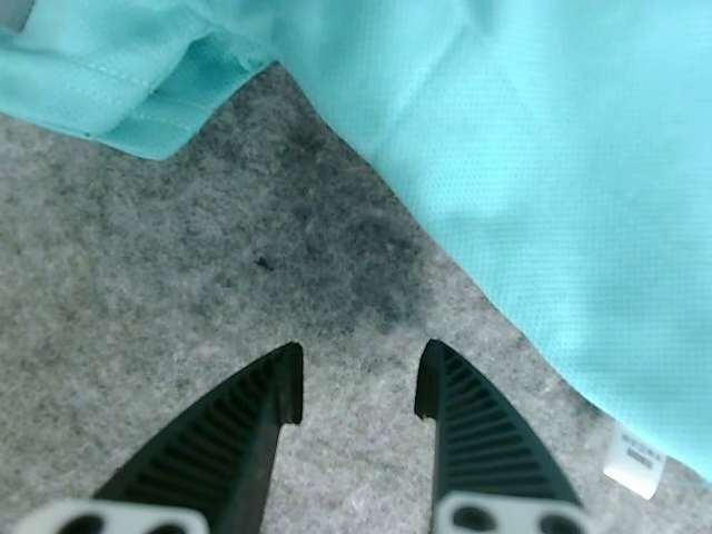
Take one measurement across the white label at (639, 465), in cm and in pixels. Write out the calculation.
Actual size ~ 1.6 cm
Edges: (608, 447), (660, 478)
Apparent size = sqrt((660 - 608)**2 + (478 - 447)**2) = 61 px
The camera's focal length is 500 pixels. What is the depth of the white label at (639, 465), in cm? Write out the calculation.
Depth = focal length * actual size / apparent size = 500 * 1.6 / 61 = 13.1 cm
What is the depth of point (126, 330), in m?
0.137
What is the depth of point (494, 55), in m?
0.133
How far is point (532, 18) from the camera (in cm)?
13.3
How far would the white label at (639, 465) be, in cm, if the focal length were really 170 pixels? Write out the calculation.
Depth = focal length * actual size / apparent size = 170 * 1.6 / 61 = 4.5 cm
